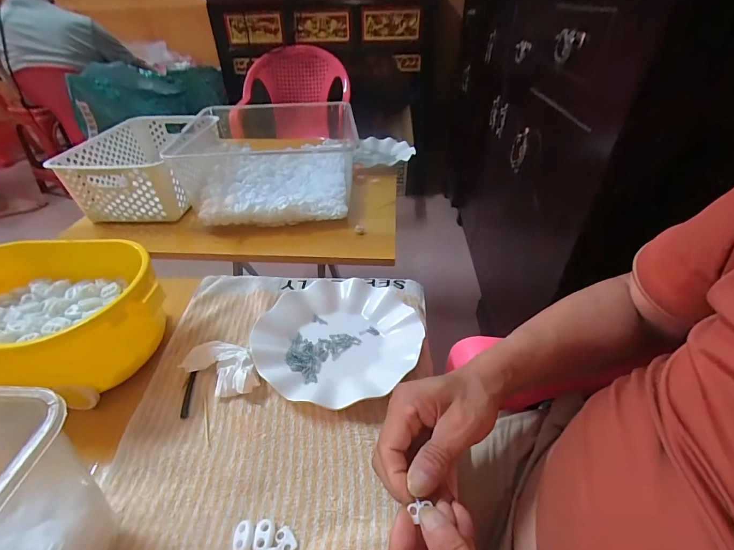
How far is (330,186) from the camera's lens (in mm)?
661

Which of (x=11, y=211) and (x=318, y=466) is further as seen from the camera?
(x=11, y=211)

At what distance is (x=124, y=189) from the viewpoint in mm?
597

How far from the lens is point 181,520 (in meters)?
0.272

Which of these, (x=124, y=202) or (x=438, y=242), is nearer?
(x=124, y=202)

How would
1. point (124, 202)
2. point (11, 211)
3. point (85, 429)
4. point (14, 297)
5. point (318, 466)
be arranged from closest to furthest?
1. point (318, 466)
2. point (85, 429)
3. point (14, 297)
4. point (124, 202)
5. point (11, 211)

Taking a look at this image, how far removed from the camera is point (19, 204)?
1750 millimetres

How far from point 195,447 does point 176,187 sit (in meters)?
0.473

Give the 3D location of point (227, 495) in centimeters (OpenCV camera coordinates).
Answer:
(-11.5, 18.1, 28.5)

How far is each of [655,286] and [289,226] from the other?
502mm

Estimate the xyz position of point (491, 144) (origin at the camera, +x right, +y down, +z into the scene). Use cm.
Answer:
(35.2, -37.0, 104.2)

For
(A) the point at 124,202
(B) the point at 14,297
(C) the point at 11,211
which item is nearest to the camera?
(B) the point at 14,297

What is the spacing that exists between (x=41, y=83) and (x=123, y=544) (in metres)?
1.702

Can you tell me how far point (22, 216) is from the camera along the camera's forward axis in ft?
5.790

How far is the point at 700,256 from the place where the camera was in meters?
0.267

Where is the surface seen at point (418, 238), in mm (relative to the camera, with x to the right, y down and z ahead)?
(206, -147, 1479)

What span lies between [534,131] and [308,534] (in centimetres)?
74.4

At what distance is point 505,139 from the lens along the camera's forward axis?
3.425 ft

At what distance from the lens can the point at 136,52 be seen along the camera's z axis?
179.8cm

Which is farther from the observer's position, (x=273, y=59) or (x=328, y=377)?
(x=273, y=59)

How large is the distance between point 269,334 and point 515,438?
28.9 centimetres

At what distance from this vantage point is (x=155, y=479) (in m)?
0.294

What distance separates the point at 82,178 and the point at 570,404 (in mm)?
789
